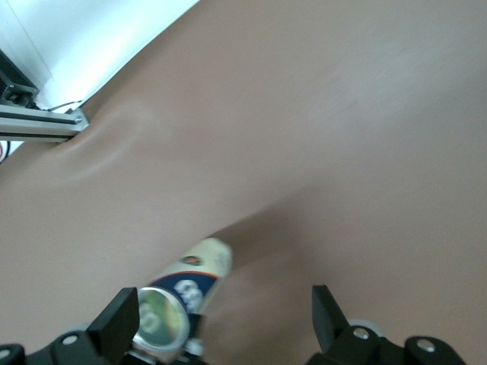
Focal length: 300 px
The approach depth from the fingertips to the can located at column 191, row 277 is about 0.193 metres.
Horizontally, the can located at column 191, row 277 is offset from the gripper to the left.
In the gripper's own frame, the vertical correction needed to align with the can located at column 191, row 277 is 0.080 metres down.
